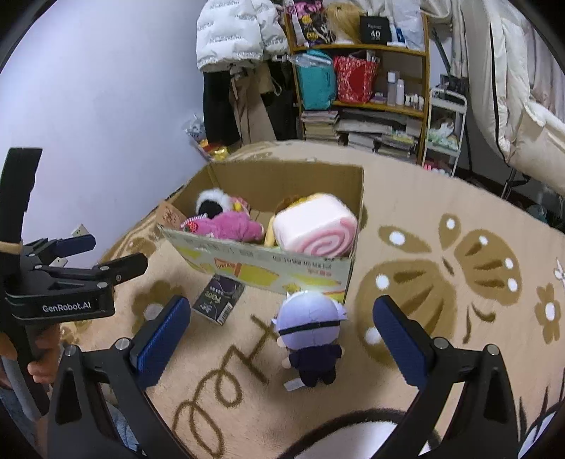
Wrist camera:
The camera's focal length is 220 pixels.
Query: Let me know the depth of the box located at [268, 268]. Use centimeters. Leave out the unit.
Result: 23.5
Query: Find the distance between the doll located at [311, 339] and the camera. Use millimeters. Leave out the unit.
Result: 204
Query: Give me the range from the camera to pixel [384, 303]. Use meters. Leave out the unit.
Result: 0.093
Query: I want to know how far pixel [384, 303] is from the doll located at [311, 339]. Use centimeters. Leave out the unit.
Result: 13.4
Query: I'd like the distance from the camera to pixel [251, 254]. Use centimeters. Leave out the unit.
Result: 21.8
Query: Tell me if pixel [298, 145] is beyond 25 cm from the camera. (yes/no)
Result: Yes
